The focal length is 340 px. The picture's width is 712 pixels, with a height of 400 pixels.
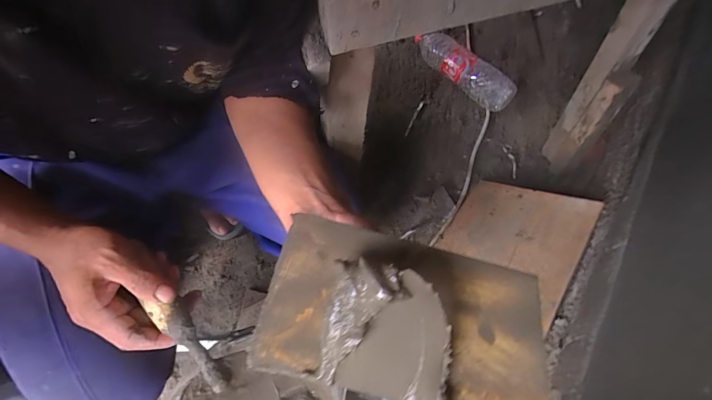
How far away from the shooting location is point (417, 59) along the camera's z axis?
3.298 ft

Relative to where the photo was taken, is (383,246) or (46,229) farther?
(46,229)

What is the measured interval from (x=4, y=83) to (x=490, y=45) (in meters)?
1.162

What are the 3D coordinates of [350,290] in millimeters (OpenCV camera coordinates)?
(-2, 40, 148)

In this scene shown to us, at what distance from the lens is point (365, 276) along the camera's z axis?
0.147 metres

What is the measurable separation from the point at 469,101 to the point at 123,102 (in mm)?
857

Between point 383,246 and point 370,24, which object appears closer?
point 383,246

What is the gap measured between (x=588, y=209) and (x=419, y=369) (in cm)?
64.7

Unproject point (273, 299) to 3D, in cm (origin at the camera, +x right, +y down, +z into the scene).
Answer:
(-4.1, 4.9, 16.7)

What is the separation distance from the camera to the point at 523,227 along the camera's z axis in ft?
2.264

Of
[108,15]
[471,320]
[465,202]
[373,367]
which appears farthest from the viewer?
[465,202]

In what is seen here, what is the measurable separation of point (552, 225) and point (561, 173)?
1.040 feet

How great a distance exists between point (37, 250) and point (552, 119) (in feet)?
3.574

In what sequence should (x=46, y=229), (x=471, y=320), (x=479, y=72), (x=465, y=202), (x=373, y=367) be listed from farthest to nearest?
1. (x=479, y=72)
2. (x=465, y=202)
3. (x=46, y=229)
4. (x=471, y=320)
5. (x=373, y=367)

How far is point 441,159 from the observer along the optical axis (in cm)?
85.9

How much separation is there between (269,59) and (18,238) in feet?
0.900

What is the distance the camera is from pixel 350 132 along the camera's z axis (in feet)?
1.644

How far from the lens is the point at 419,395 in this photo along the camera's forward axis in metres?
0.154

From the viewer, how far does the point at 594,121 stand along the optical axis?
705 mm

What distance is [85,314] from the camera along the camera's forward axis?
11.56 inches

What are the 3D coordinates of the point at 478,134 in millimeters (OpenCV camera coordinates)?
(327, -175, 905)

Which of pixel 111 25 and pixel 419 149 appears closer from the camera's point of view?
pixel 111 25

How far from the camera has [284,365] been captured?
0.154 m
